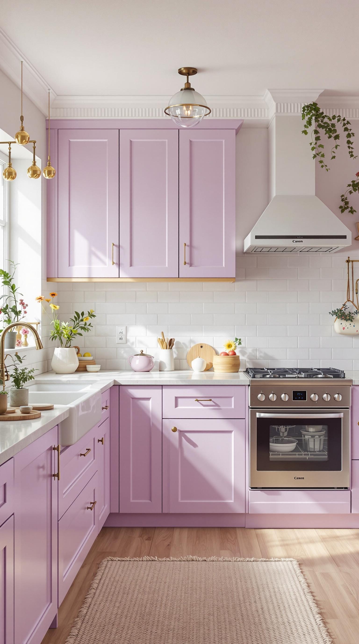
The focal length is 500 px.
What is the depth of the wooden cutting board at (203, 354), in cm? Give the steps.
Edge pixels: (186, 354), (215, 354)
True size: about 21.8 cm
Size in the image = 215 - 186 = 29 px
Distance from the camera = focal length * true size / size in the image = 500 * 21.8 / 29 = 375.9 cm
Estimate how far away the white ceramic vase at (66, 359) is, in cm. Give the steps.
Edge pixels: (50, 363), (79, 363)
True size: about 19.3 cm
Size in the image = 79 - 50 = 29 px
Distance from the camera = focal length * true size / size in the image = 500 * 19.3 / 29 = 332.8 cm
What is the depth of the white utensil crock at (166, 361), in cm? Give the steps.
Edge pixels: (167, 349), (167, 371)
True size: about 16.1 cm
Size in the image = 371 - 349 = 22 px
Distance from the camera = focal length * true size / size in the image = 500 * 16.1 / 22 = 365.9 cm
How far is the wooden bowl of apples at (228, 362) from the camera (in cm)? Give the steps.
Edge pixels: (212, 363), (240, 363)
True size: about 19.7 cm
Size in the image = 240 - 212 = 28 px
Distance from the camera = focal length * true size / size in the image = 500 * 19.7 / 28 = 351.8 cm
